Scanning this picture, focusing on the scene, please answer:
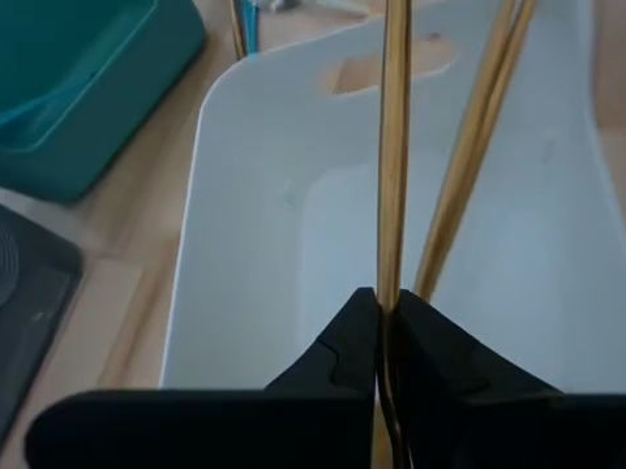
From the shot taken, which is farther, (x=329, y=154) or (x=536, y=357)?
(x=329, y=154)

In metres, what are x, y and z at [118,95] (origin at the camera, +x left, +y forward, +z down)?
(0.127, 0.289, -0.091)

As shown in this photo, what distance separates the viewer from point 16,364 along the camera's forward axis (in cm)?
25.7

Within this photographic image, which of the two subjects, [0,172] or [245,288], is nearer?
[245,288]

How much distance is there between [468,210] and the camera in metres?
0.194

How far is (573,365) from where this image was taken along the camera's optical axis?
15.4 centimetres

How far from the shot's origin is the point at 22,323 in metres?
0.264

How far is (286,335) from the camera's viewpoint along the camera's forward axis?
207 millimetres

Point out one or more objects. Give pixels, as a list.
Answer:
- slim gold utensil (391,143)

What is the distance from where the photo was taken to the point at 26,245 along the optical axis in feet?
0.853

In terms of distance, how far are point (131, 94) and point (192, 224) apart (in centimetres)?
18.4

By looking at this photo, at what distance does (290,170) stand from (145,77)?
14.8cm

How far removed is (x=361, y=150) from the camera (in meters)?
0.214

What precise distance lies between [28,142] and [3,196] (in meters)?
0.046

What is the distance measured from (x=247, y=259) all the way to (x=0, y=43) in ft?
1.001

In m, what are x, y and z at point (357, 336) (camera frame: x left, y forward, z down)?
(-0.008, 0.076, 0.018)

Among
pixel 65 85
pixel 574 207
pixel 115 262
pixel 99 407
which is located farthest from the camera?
pixel 65 85

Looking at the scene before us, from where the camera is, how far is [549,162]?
18.7cm
